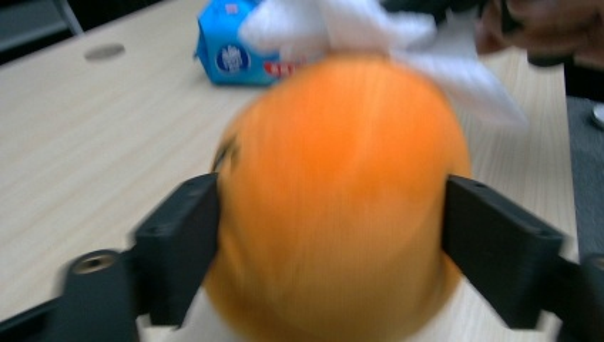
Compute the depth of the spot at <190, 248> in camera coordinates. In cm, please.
7.0 cm

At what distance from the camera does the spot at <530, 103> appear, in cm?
28.9 cm

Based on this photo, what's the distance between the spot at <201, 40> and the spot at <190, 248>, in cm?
28.2 cm

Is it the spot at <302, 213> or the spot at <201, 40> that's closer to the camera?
The spot at <302, 213>

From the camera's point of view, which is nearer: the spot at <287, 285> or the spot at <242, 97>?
The spot at <287, 285>

